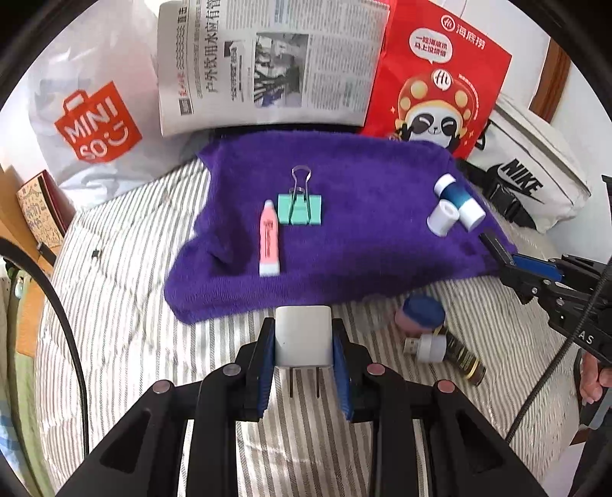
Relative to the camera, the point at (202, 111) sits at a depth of 193 mm.
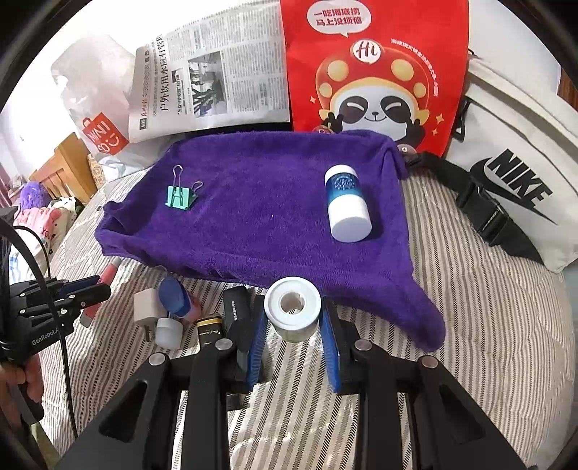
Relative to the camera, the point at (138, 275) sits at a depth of 203 mm.
